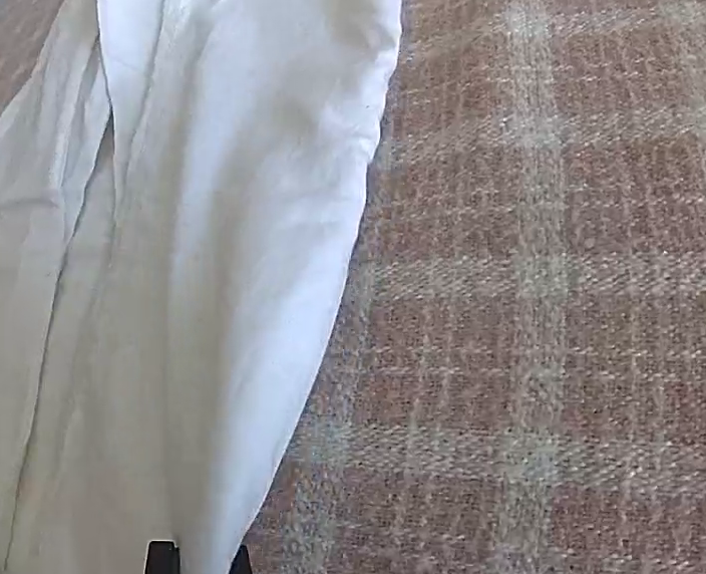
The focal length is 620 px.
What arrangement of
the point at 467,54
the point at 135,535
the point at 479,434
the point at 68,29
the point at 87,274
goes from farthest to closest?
the point at 68,29, the point at 87,274, the point at 467,54, the point at 135,535, the point at 479,434

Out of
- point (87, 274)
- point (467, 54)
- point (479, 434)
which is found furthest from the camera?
point (87, 274)

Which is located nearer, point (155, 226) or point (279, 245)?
point (279, 245)

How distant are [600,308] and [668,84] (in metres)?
0.068

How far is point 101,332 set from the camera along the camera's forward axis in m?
0.186

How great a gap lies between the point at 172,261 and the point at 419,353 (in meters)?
0.075

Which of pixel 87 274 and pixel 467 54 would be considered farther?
pixel 87 274

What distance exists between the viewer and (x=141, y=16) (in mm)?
249

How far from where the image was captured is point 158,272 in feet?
0.587

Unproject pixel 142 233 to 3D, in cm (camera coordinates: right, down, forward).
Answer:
(-6.7, -1.9, 19.3)

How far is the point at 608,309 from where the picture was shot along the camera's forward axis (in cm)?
12.6

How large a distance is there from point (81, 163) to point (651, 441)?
218 mm

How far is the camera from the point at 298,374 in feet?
0.464

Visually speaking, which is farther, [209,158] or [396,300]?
[209,158]

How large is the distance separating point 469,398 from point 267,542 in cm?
5.9

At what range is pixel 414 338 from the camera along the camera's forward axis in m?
0.144

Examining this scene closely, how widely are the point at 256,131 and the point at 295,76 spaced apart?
24mm

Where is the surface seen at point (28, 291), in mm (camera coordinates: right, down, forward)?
(-121, -1, 211)

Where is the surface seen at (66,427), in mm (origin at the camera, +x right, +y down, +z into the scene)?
(-92, 45, 182)

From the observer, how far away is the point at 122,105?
23.1 centimetres

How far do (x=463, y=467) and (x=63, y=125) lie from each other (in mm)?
210

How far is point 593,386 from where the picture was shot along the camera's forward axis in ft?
0.393

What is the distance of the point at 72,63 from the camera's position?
256 mm
